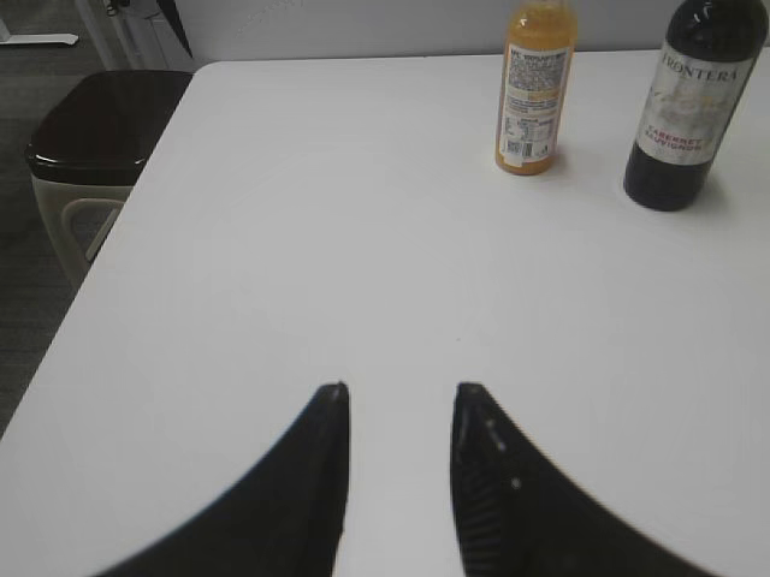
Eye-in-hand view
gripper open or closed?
The gripper is open, with a gap between its two fingers.
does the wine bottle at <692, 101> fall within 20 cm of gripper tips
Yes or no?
no
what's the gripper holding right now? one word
Nothing
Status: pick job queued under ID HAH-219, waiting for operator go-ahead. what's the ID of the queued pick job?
The queued pick job's ID is HAH-219.
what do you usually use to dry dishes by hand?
A dish towel
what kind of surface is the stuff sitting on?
It's sitting on a plain white tabletop.
